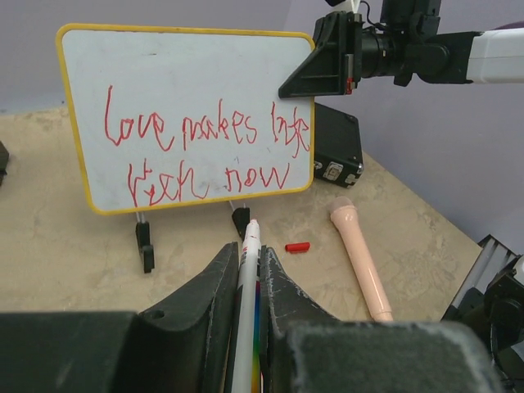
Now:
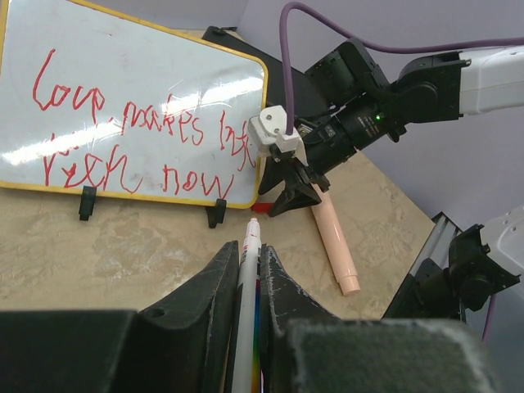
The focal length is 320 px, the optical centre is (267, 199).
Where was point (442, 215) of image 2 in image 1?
[490, 238]
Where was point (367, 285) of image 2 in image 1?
[404, 319]
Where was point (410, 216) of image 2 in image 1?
[453, 242]
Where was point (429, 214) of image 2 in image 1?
[475, 238]
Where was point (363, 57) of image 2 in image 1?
moved
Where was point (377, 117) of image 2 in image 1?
moved
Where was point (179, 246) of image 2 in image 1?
hidden
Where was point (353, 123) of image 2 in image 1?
moved
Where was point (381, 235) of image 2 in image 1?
[419, 265]
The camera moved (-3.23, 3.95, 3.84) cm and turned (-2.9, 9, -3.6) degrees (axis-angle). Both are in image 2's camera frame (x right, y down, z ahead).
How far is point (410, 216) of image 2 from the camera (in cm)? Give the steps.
Same point in image 1: (453, 242)
Lens distortion: small
Without the rotation = (453, 242) rotated by (2.9, -9, 3.6) degrees = (388, 232)
Parallax in x = 388 - 410 = -22 px
Pixels from centre = 388 - 267 = 121 px
Depth = (focal length * move right - pixels from centre * move ahead) / parallax = (320 * (-3.23) - 121 * 3.84) / (-22) = (-1033.6 - 464.64) / (-22) = -1498.24 / (-22) = 68.1 cm
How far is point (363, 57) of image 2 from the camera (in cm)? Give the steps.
Same point in image 1: it moved, so can't triangulate
Depth: about 34.9 cm
